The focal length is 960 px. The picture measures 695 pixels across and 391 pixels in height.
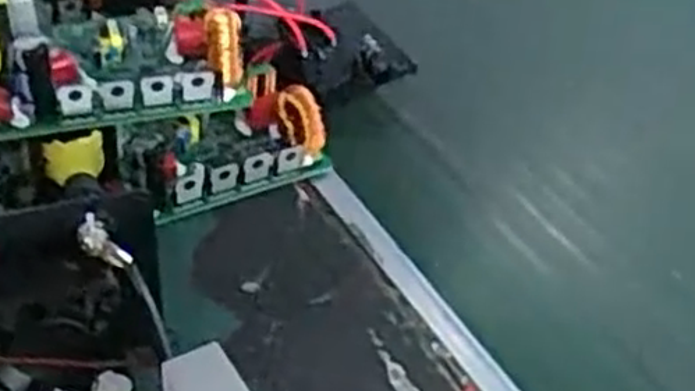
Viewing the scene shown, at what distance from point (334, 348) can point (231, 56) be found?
15.2 cm

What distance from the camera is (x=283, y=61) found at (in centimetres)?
60.6

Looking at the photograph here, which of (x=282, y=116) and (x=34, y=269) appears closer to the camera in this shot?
(x=34, y=269)

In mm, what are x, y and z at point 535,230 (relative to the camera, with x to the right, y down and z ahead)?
(246, 45, 1256)

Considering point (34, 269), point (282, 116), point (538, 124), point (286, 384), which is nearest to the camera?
point (34, 269)

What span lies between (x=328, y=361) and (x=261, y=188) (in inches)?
4.85

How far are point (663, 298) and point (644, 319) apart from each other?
0.131ft

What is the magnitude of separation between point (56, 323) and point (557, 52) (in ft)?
3.562

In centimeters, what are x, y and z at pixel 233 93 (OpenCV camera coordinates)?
(-5.9, -5.2, 48.8)

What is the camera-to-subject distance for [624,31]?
4.483 ft

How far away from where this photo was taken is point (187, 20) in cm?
51.3

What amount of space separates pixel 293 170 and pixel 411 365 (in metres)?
0.139

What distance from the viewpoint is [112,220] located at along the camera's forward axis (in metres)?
0.383

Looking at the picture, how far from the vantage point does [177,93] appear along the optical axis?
0.477 meters

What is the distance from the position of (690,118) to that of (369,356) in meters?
0.879

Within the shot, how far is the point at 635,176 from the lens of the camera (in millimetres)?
1280

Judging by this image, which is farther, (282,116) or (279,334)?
(282,116)

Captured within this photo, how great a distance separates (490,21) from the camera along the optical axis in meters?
1.229

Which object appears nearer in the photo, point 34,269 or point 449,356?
point 34,269

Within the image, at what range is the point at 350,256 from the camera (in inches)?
19.51

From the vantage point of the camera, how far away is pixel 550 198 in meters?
1.230

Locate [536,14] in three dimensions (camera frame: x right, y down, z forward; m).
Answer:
(0.256, -0.245, 1.288)

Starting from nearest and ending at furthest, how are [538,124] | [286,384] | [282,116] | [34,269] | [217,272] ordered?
[34,269] < [286,384] < [217,272] < [282,116] < [538,124]
